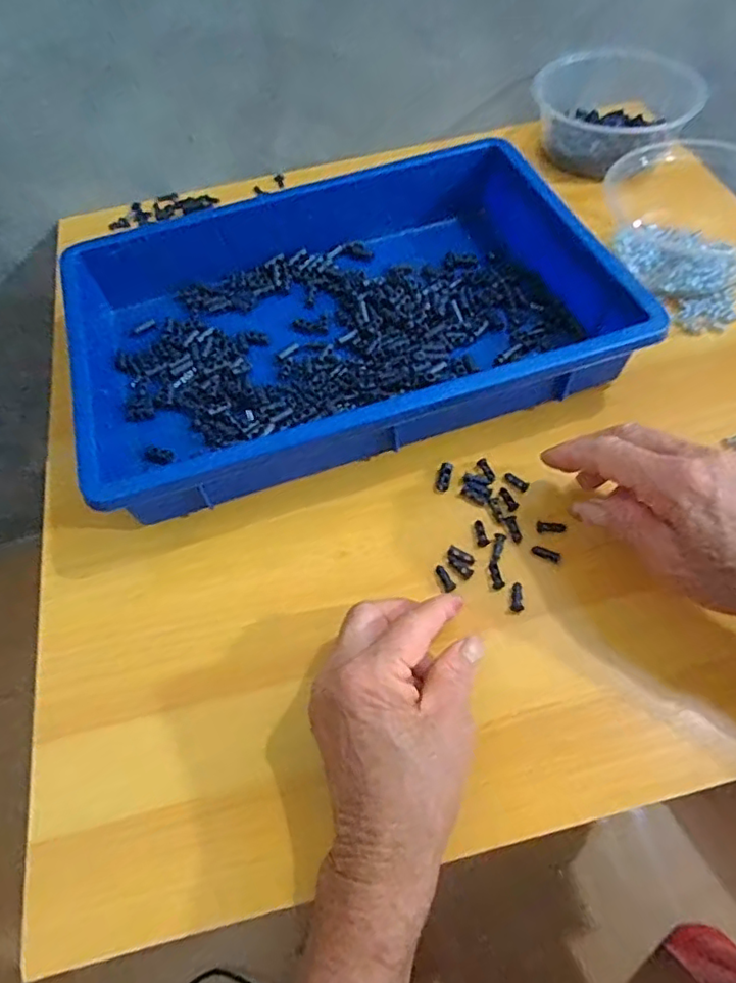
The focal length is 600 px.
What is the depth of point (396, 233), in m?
0.413
